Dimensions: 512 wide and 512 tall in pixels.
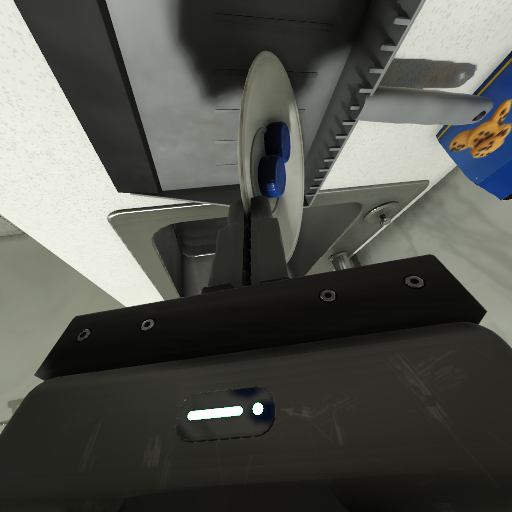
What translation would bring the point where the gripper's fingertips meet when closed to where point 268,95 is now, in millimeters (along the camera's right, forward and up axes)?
(12, 14, 85)

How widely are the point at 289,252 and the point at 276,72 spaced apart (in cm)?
13.5

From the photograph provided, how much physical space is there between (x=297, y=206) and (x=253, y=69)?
0.14 meters

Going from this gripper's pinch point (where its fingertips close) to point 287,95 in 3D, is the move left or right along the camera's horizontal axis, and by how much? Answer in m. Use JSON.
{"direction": "right", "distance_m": 0.028}

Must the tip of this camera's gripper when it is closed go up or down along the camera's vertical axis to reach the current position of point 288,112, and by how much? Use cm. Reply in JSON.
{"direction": "up", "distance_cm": 9.5}

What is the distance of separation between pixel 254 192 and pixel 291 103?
0.317 feet

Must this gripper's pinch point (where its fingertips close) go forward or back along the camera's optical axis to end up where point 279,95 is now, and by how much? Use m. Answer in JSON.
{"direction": "forward", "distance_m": 0.029}

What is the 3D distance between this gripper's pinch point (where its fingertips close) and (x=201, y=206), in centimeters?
17.4

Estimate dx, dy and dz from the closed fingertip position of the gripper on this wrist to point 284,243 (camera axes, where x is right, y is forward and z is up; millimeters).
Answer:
(29, 61, -17)

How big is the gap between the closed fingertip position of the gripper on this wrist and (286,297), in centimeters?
9.7

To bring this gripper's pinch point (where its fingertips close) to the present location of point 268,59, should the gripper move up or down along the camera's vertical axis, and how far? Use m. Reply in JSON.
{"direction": "up", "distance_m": 0.093}

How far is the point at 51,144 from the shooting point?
194 millimetres

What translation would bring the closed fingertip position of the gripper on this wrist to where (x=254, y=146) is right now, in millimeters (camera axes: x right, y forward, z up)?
(2, 10, 47)

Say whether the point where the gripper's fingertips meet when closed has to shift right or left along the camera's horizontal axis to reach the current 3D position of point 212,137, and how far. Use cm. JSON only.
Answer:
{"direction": "left", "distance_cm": 3.8}

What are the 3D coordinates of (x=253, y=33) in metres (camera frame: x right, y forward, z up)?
(-0.002, 0.159, 0.151)

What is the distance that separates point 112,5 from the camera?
0.13 metres

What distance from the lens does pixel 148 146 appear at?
0.695 feet

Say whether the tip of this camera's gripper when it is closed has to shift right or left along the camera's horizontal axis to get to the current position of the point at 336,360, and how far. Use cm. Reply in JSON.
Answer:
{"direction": "right", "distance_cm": 1.9}

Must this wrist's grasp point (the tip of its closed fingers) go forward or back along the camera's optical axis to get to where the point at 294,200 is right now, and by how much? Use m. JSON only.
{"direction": "forward", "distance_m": 0.088}

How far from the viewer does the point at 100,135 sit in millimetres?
195
